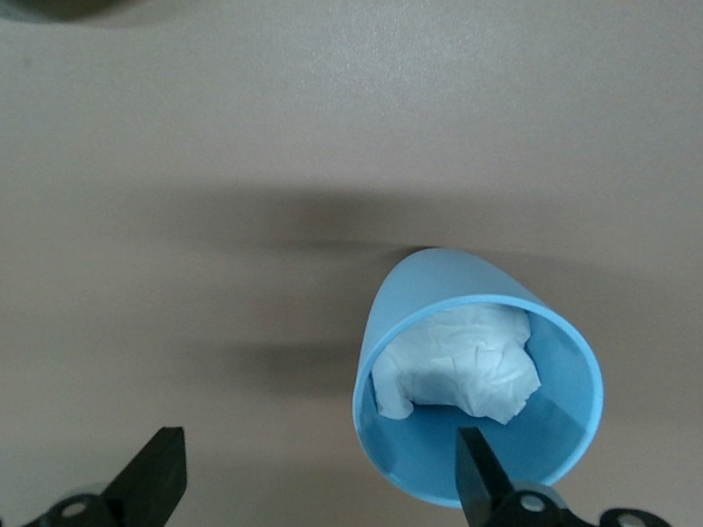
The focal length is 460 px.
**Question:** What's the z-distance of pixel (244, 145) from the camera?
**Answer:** Approximately 8.9 in

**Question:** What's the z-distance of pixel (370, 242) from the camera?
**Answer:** Approximately 9.3 in

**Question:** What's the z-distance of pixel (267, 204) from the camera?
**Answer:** Approximately 9.2 in

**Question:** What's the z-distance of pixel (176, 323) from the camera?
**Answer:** Approximately 10.0 in

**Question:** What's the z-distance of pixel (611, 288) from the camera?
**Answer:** Approximately 9.4 in

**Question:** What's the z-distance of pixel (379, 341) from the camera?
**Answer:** Approximately 5.6 in

